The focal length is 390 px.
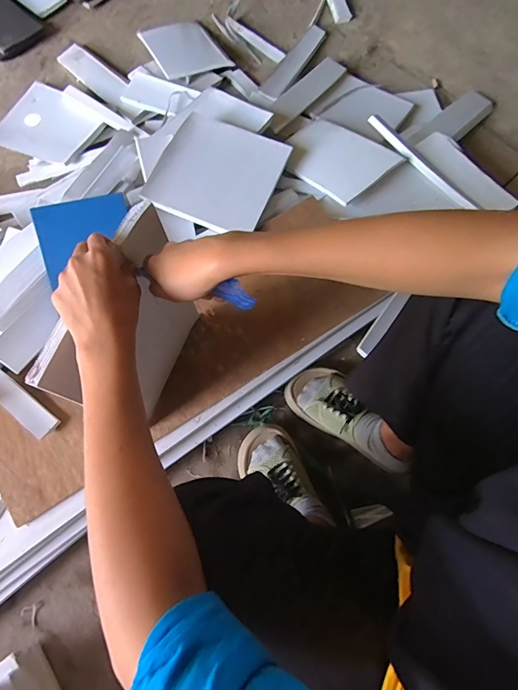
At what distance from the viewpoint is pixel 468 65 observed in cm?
98.3

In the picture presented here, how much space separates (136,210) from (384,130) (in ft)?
1.97

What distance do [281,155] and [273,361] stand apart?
38.9 cm

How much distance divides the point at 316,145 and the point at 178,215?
312 mm

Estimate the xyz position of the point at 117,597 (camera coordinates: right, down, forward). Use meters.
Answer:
(-0.079, 0.141, 0.206)

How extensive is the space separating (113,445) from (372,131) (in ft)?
2.57

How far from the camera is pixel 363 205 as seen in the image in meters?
0.73

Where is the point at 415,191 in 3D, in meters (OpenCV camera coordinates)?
(0.292, -0.288, 0.753)

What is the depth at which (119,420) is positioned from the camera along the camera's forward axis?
26.7 cm

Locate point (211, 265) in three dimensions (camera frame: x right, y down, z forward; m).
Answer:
(-0.040, -0.064, 0.315)

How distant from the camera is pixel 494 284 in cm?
27.1

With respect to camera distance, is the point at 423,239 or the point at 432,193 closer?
the point at 423,239

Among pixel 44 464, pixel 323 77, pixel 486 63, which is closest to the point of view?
pixel 44 464

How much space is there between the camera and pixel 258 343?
0.65m

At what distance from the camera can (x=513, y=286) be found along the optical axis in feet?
0.82

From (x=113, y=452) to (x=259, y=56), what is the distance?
997 mm

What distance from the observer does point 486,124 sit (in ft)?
3.02

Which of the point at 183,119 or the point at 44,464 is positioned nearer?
the point at 44,464

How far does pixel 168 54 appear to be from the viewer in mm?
885

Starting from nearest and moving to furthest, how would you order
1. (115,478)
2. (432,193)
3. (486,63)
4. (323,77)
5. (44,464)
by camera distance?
1. (115,478)
2. (44,464)
3. (432,193)
4. (323,77)
5. (486,63)

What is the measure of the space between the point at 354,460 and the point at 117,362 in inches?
19.61

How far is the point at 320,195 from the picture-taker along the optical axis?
73.3 centimetres

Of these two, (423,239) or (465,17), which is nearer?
(423,239)
